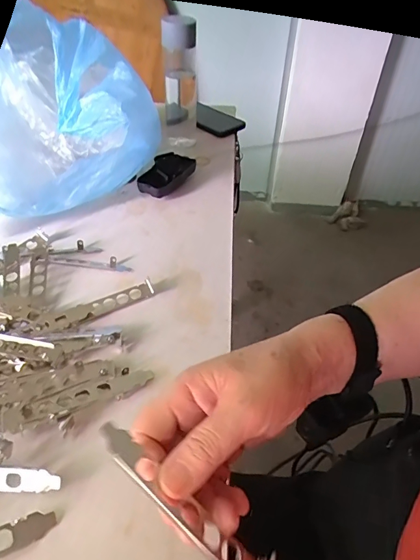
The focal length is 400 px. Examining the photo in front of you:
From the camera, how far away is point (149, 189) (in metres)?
0.588

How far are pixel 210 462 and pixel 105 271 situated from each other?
1.017 ft

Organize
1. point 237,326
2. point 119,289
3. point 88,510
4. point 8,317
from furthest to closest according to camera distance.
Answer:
point 237,326, point 119,289, point 8,317, point 88,510

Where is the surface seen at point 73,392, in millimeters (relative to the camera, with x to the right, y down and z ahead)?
(-123, 100, 358)

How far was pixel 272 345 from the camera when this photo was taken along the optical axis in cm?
27.3

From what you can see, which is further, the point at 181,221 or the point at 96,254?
the point at 181,221

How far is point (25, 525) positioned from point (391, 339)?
30.2cm

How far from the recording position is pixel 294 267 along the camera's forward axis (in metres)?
1.727

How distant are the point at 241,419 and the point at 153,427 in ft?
0.187

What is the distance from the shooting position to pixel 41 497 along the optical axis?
302 millimetres

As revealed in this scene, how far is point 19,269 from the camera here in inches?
18.33

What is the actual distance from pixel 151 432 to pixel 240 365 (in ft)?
0.228

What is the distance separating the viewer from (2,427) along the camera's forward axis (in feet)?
1.095

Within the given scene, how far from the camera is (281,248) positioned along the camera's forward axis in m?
1.685

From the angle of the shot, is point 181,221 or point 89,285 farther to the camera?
point 181,221

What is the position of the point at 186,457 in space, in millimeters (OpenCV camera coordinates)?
(-13, 102, 230)

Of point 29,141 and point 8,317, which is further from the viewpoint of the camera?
point 29,141

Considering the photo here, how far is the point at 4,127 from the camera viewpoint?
0.579m

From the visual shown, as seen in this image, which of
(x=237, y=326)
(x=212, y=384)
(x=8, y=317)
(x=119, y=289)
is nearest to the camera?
(x=212, y=384)

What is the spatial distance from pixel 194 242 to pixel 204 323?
14.5cm

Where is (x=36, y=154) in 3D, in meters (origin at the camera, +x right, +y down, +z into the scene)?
(-0.256, -0.184, 0.588)

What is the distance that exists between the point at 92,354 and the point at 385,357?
27.1 cm

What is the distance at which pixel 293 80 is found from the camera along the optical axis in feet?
5.166
